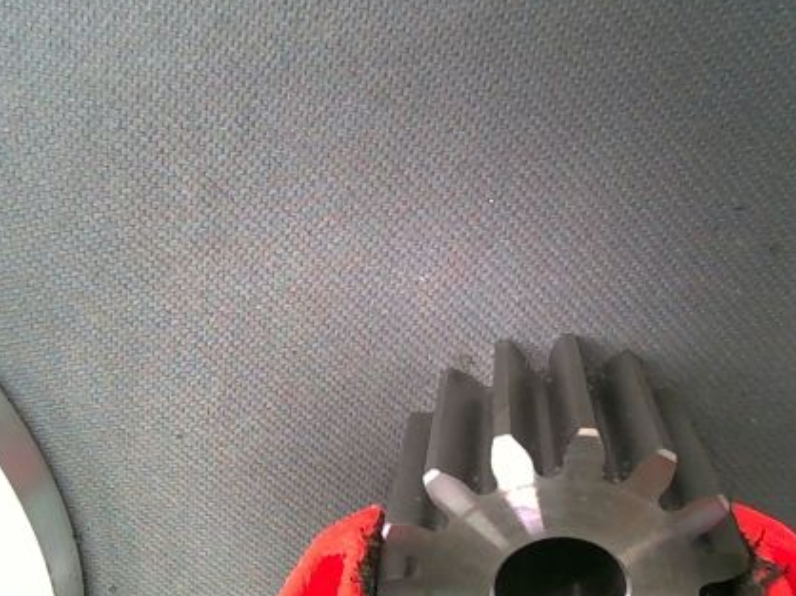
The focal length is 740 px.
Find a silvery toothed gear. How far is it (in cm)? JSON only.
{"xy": [558, 528], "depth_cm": 7.6}
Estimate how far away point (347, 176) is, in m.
0.09
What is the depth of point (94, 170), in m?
0.09
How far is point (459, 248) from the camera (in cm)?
8.9
